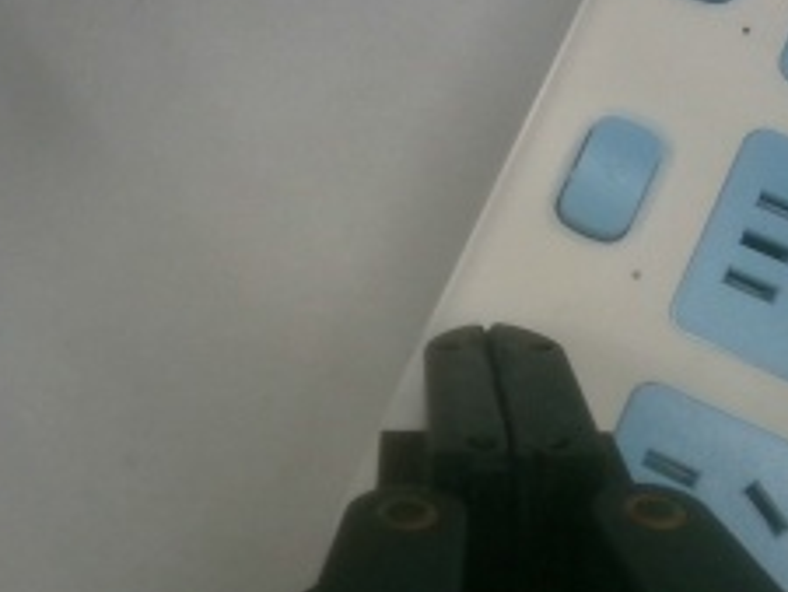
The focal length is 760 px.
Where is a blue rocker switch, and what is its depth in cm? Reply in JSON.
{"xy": [607, 180], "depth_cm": 11.3}
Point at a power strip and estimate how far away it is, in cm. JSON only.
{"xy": [520, 292], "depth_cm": 11.4}
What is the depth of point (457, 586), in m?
0.062
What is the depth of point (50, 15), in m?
0.155
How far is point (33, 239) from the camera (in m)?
0.150
